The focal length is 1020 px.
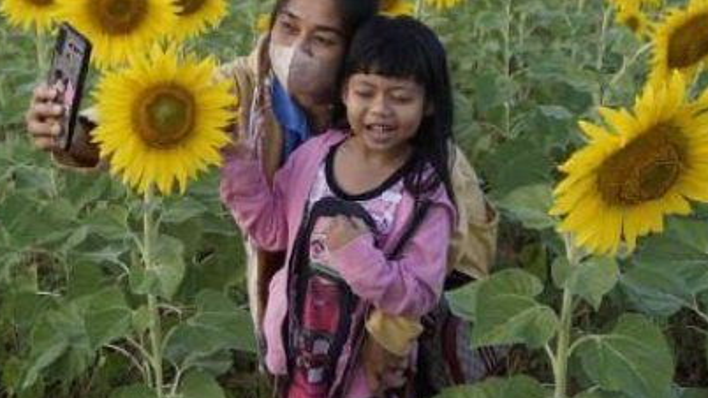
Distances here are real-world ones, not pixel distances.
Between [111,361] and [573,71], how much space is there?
5.37 ft

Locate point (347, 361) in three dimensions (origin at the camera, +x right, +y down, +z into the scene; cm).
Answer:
(-1, 33, 206)

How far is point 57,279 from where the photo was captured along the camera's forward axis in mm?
3490

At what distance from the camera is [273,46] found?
2.15m

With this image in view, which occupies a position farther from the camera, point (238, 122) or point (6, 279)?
point (6, 279)

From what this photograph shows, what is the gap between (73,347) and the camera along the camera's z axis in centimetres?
234

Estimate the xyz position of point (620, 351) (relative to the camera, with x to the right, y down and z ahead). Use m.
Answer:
(0.44, 0.25, 1.71)

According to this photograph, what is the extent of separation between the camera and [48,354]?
2.28 meters

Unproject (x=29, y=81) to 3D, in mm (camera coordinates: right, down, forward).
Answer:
(-1438, -519, 4403)

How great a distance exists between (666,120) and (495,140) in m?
2.74

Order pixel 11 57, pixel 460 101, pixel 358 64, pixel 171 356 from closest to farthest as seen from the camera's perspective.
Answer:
pixel 358 64 < pixel 171 356 < pixel 460 101 < pixel 11 57

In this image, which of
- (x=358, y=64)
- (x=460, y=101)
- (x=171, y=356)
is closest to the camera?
(x=358, y=64)

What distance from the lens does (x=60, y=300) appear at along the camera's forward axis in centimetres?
246

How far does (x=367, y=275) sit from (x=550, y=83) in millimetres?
3426

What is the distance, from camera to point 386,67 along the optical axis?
189cm

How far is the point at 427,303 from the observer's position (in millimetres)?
1923

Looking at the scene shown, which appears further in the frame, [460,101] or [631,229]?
[460,101]

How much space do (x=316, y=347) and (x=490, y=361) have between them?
1.37 feet

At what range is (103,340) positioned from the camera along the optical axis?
6.54 feet

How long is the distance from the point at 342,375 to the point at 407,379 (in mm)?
194

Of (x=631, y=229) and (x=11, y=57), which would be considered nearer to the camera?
(x=631, y=229)

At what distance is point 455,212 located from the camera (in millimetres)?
2006
